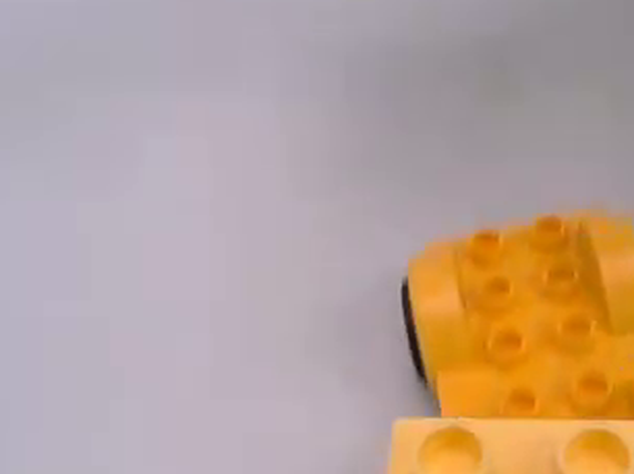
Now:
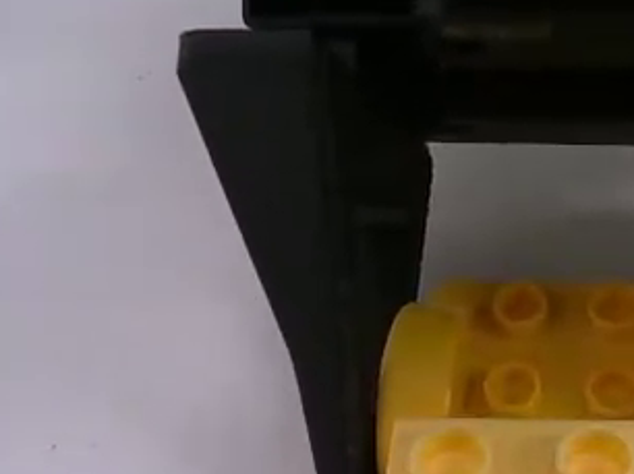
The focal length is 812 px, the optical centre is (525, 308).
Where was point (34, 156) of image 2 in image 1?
[280, 141]
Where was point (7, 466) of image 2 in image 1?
[293, 351]
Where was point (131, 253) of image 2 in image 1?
[362, 210]
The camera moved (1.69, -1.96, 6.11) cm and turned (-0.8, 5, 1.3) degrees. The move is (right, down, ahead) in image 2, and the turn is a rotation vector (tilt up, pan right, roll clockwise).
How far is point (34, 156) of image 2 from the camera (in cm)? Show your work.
Same point in image 1: (280, 141)
Lens distortion: too large to triangulate
Depth ≈ 20.3 cm
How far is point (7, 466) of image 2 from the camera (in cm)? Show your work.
Same point in image 1: (293, 351)
Lens distortion: too large to triangulate
Depth ≈ 15.2 cm
